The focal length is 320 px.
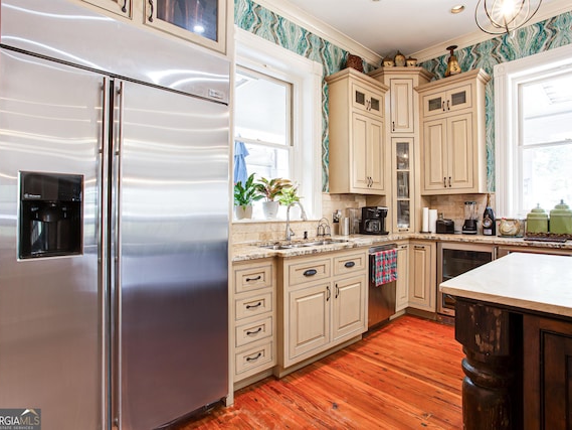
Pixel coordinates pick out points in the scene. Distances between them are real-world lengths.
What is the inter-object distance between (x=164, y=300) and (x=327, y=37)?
10.6 ft

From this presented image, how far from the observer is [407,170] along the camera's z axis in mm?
3821

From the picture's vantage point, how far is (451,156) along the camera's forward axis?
362cm

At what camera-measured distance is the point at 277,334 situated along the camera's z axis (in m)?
2.37

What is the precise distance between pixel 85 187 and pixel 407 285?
3.26 meters

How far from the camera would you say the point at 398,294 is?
3.47 m

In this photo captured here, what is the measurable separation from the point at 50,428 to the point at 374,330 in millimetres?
2645

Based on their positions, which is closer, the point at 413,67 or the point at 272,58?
the point at 272,58

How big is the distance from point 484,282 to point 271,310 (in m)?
1.50

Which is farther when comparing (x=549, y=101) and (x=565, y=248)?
(x=549, y=101)

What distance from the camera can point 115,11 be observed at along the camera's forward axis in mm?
1549

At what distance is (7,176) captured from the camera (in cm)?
129

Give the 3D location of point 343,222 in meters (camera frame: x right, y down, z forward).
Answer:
(0.65, 0.08, 3.62)

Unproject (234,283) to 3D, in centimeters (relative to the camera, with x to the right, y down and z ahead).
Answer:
(-33, 44, 209)

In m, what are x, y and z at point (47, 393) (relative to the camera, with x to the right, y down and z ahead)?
(-0.99, 0.74, 1.39)

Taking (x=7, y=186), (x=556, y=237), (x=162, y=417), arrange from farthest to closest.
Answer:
(x=556, y=237), (x=162, y=417), (x=7, y=186)

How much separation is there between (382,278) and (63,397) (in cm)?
257

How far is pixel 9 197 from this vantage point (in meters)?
1.30

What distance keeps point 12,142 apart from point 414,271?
3.52 metres

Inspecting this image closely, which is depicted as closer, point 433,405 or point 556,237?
point 433,405

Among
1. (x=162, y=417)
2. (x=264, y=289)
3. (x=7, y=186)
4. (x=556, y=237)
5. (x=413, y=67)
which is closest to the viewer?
(x=7, y=186)

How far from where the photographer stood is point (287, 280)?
2326 millimetres

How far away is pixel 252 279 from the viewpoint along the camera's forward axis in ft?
7.22
